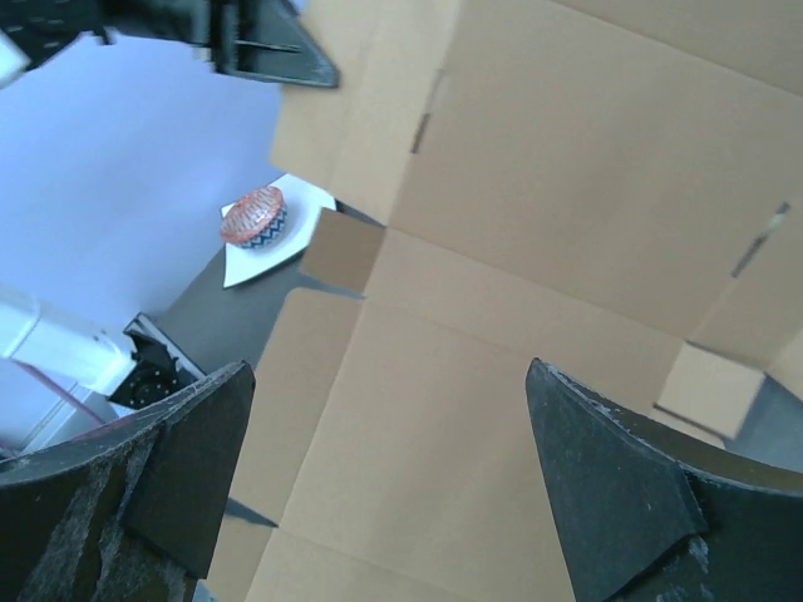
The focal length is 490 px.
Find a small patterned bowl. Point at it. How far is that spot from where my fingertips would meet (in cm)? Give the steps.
Where the fingertips would meet: pixel (389, 372), depth ≈ 14.9 cm
Small patterned bowl: pixel (252, 225), depth ≈ 75.0 cm
Forward = object depth − fingertip depth = 75.0 − 14.9 = 60.1 cm
Right of the fingertips ≈ -22.3 cm
Down from the fingertips ≈ -14.3 cm
Distance = √(forward² + right² + down²) = √(60.1² + (-22.3)² + (-14.3)²) = 65.7 cm
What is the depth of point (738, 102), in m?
0.301
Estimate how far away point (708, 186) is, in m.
0.323
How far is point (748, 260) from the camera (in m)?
0.334
